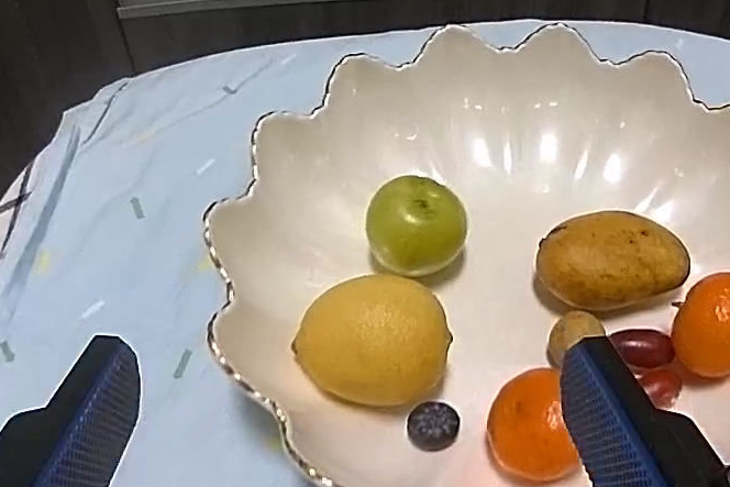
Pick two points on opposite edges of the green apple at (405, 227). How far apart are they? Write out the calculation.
Actual size ≈ 4.8 cm
Edges: (365, 227), (467, 227)
Size in pixels = 467 − 365 = 102 px
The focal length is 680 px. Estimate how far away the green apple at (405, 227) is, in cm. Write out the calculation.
Distance = focal length × actual size / size in pixels = 680 × 4.8 / 102 = 32.0 cm
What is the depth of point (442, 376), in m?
0.29
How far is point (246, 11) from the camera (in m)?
0.70
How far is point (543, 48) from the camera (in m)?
0.37
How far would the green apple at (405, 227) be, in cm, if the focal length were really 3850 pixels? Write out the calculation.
Distance = focal length × actual size / size in pixels = 3850 × 4.8 / 102 = 181.2 cm
